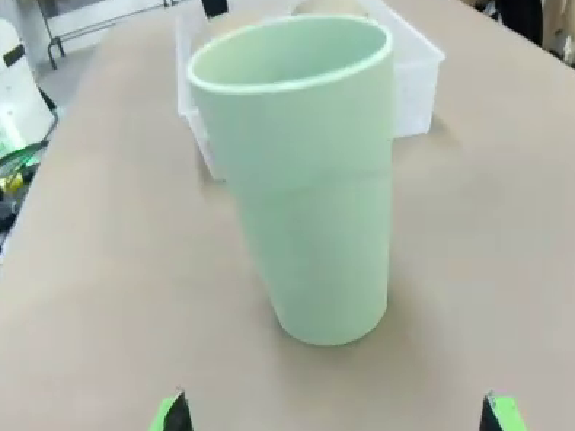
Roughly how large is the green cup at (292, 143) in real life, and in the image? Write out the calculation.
Actual size ~ 16.9 cm
Edges: (289, 16), (297, 338)
Apparent size = sqrt((297 - 289)**2 + (338 - 16)**2) = 322 px
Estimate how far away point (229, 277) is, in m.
0.342
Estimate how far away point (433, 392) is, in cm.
26.0
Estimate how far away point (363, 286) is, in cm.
26.4
